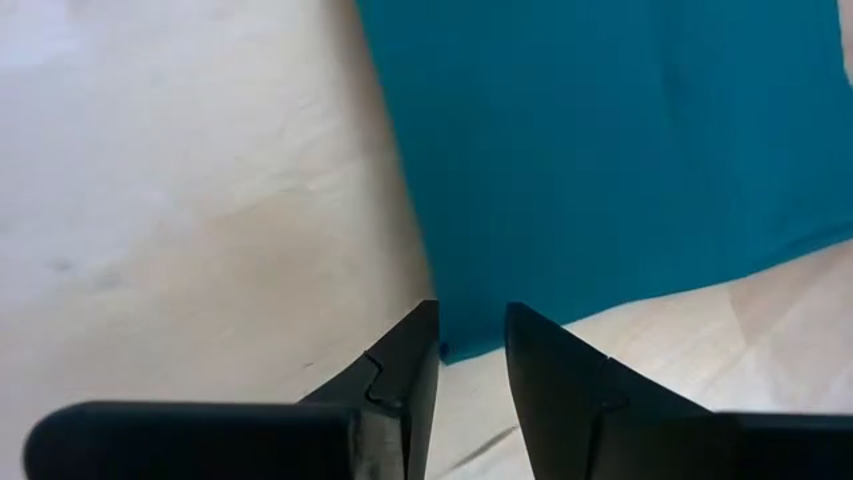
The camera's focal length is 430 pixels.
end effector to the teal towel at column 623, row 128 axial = 6.4 centimeters
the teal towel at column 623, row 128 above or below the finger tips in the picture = above
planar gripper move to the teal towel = right 6.0 centimeters, up 4.2 centimeters
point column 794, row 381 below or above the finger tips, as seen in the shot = below
